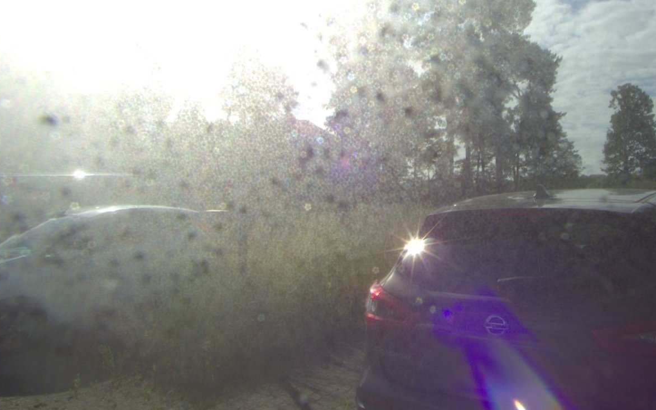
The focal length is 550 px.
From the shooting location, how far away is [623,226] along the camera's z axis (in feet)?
7.43

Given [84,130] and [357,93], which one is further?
[84,130]

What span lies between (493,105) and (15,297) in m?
48.9

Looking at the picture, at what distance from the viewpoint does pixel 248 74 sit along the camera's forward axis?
22.4ft

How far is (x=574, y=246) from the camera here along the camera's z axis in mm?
2332

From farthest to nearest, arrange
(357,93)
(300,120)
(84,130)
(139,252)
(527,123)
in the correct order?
1. (84,130)
2. (300,120)
3. (357,93)
4. (527,123)
5. (139,252)

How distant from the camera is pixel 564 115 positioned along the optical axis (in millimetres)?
44371

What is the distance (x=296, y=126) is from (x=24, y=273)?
191ft

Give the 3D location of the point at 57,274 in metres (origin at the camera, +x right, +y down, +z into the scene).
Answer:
(-2.98, 0.74, 6.46)

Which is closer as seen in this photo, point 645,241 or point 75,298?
point 645,241

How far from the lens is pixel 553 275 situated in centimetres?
371

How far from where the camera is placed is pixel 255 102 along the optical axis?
68744 mm

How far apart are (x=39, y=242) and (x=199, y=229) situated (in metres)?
2.20

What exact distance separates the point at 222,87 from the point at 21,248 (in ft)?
216

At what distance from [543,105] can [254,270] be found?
4445 cm

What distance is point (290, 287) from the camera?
20.0 feet

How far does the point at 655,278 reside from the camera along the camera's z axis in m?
3.24

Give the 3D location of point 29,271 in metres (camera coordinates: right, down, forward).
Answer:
(-3.19, 0.68, 6.30)

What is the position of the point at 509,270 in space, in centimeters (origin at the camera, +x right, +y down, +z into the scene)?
(132, 46, 387)

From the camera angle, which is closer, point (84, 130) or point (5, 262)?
point (5, 262)

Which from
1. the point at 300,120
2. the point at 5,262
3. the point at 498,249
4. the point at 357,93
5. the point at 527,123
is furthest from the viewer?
the point at 300,120

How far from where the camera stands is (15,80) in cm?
2916

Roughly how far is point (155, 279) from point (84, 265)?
3.23ft
